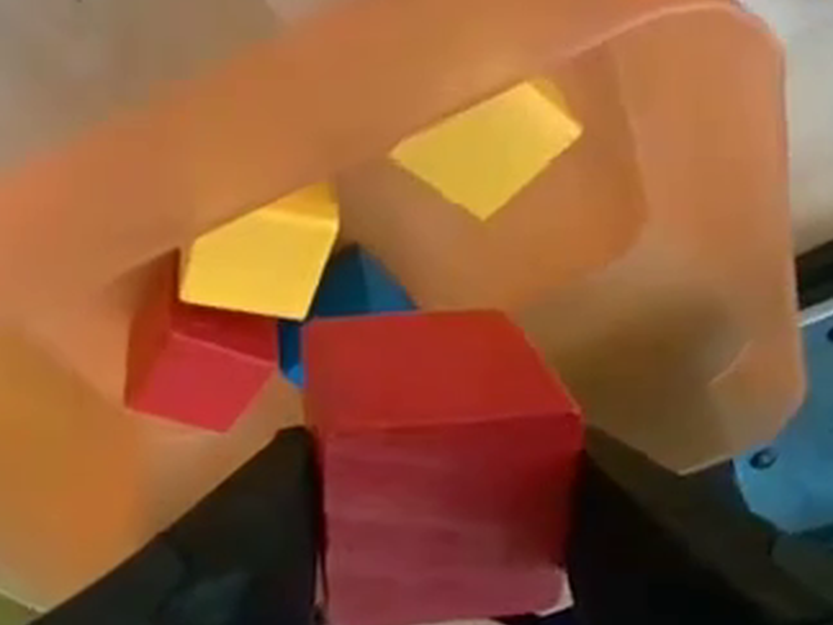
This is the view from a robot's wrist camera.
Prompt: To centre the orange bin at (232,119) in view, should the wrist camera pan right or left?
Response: left

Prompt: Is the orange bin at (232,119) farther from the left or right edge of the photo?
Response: right

